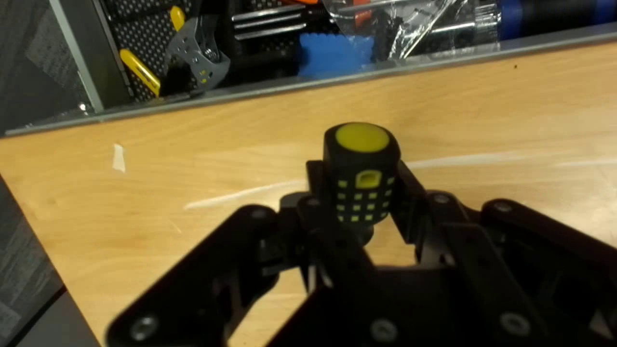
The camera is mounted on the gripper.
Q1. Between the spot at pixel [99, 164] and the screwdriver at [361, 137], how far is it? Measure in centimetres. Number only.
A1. 22.2

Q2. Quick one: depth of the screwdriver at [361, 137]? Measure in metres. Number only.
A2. 0.148

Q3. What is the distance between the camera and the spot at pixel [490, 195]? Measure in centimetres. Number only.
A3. 21.7

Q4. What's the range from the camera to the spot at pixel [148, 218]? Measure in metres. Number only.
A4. 0.283

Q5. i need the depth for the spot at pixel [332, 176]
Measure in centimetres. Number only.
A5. 13.7

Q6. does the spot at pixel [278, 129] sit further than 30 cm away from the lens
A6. No.

